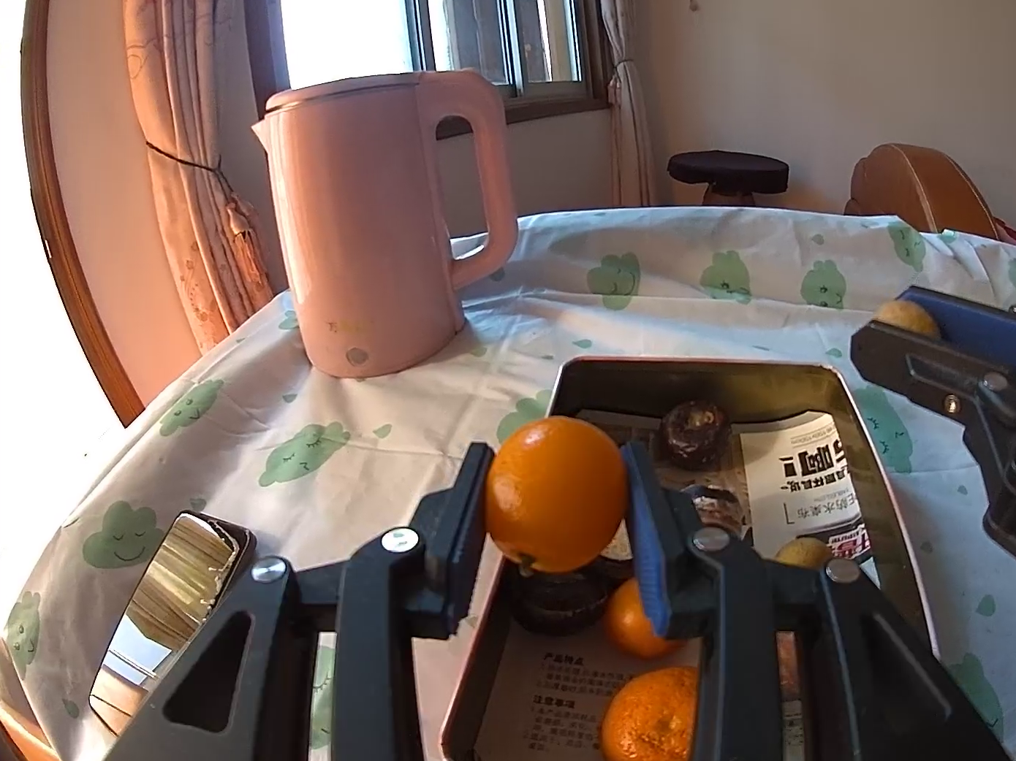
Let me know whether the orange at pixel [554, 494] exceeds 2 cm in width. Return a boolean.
true
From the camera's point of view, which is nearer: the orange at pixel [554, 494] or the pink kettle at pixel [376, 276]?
the orange
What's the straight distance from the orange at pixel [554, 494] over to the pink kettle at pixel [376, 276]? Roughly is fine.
25 cm
